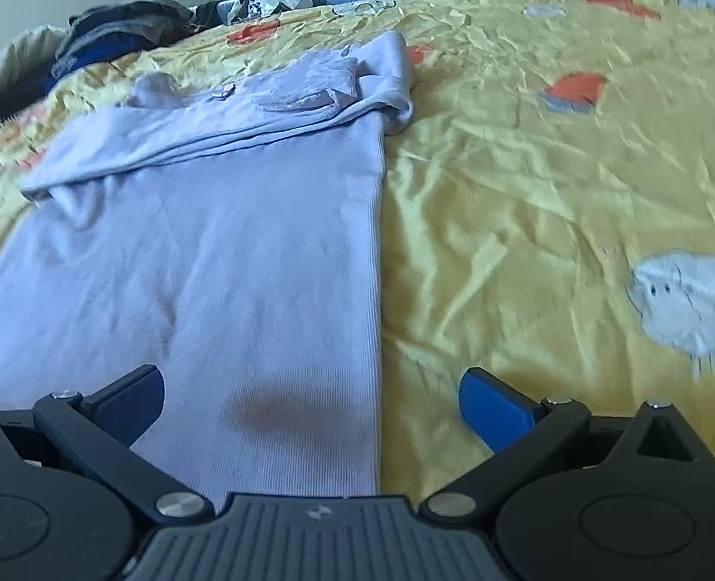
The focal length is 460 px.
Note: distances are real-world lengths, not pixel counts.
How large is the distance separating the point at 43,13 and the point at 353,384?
237.9cm

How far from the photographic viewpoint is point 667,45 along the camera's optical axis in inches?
15.07

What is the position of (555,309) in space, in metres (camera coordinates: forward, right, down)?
(0.173, 0.079, 0.008)

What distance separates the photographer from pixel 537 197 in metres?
0.224

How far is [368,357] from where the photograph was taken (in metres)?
0.169

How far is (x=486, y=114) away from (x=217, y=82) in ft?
1.103

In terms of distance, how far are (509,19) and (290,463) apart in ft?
1.920

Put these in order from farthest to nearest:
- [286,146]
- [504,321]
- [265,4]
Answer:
[265,4], [286,146], [504,321]

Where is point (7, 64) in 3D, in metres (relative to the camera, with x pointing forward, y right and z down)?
(0.867, -0.933, -0.601)

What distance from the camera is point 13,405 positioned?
0.176 meters

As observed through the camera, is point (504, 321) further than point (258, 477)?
Yes

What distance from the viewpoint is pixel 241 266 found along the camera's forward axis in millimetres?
221

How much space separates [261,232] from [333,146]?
9.1 centimetres

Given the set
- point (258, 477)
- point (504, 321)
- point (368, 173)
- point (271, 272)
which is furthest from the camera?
point (368, 173)

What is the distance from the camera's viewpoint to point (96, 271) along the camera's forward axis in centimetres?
24.3

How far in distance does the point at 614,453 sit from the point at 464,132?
0.257 meters

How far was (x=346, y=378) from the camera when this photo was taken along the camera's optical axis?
164 mm

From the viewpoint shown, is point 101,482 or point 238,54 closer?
point 101,482

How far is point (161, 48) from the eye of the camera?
74.9 centimetres

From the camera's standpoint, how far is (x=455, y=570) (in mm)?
46

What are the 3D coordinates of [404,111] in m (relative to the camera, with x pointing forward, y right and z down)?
(0.307, 0.034, -0.124)

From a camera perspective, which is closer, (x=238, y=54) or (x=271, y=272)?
(x=271, y=272)

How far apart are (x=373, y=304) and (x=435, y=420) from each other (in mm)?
56
